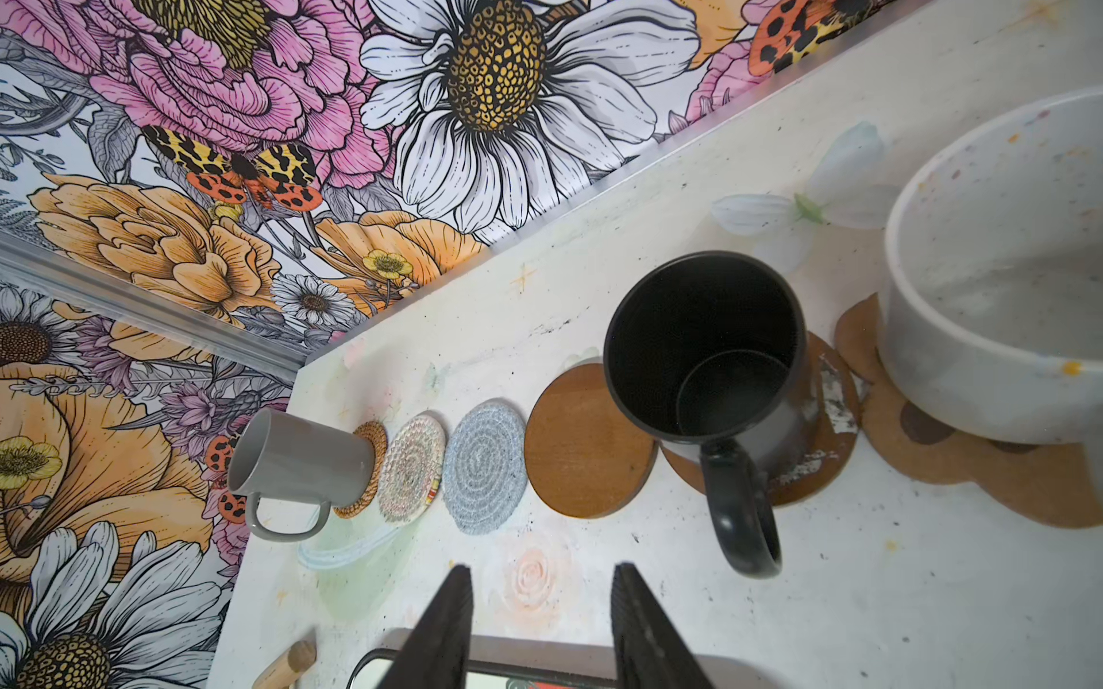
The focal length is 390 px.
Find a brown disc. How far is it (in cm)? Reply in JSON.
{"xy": [587, 453], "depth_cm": 28.2}
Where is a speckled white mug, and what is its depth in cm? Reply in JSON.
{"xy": [990, 391], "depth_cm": 12.5}
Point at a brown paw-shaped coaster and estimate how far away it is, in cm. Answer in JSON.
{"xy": [909, 443], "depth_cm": 18.6}
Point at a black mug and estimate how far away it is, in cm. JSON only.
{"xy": [706, 338], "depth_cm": 22.8}
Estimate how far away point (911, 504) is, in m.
0.18
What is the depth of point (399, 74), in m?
0.34
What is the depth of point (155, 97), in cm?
35.3
